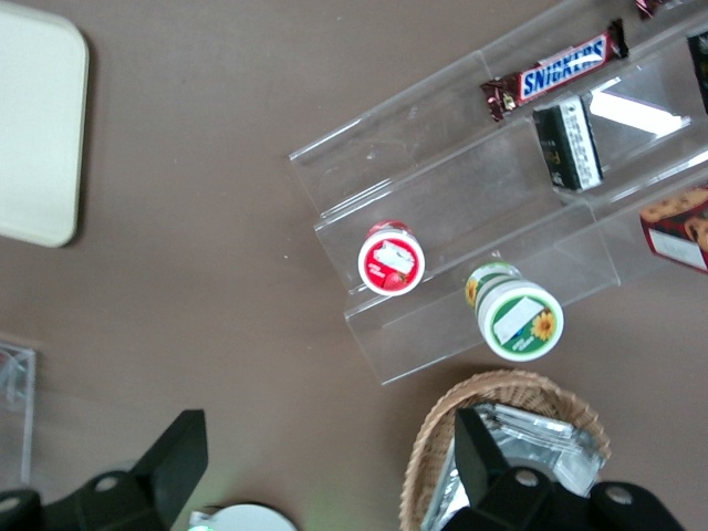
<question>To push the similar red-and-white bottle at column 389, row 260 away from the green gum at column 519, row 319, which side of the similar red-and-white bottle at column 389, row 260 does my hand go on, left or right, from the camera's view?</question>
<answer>Right</answer>
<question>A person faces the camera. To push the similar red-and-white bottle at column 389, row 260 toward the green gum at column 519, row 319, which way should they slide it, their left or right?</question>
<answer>Left</answer>
